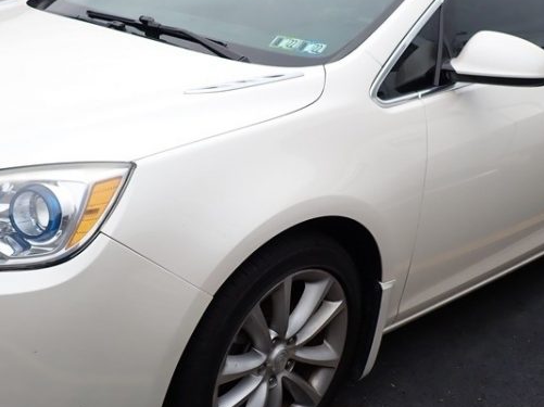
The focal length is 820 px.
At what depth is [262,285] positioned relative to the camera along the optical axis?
2.15 metres

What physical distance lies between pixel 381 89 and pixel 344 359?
2.79 feet

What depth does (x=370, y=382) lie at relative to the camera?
307 cm

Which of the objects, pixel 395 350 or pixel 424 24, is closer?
pixel 424 24

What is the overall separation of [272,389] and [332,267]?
1.27 ft

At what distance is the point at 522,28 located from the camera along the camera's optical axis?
3.15 meters

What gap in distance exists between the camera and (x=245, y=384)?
2291mm

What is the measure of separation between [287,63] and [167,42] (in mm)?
425

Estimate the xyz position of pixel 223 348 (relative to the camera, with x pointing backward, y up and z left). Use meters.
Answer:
(-2.10, -0.37, 0.13)

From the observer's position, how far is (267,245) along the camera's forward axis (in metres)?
2.15

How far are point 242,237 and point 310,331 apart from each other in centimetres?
53

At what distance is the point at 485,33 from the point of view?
8.61 ft

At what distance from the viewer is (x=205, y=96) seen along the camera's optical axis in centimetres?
220

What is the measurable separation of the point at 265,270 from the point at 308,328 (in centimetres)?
37

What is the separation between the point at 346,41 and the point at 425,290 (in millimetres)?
888

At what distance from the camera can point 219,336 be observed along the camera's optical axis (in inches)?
81.6

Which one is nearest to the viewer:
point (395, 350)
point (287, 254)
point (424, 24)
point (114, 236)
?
point (114, 236)

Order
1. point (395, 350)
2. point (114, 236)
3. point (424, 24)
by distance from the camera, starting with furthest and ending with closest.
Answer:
point (395, 350) > point (424, 24) > point (114, 236)

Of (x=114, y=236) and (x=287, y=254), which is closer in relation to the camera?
(x=114, y=236)

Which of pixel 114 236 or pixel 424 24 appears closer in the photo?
pixel 114 236

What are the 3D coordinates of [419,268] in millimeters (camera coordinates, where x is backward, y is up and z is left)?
(-2722, -211, -477)

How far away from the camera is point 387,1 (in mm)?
2668

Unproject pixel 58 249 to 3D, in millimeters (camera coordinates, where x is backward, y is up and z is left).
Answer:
(-1799, -102, 476)
